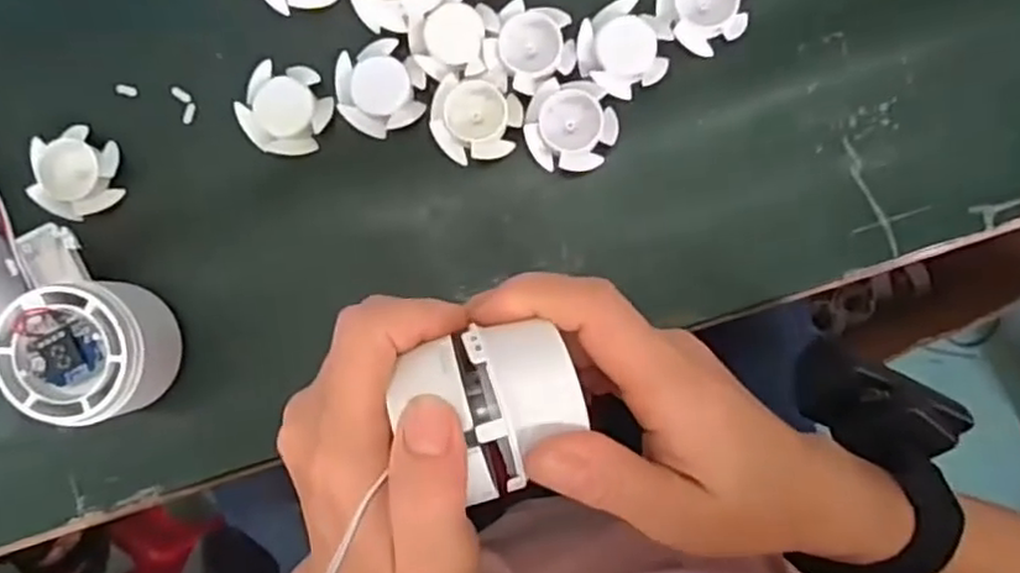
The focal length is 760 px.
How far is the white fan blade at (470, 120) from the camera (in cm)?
34.2
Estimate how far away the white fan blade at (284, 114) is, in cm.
34.5
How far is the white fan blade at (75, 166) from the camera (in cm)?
34.8
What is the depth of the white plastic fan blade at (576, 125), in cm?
34.0
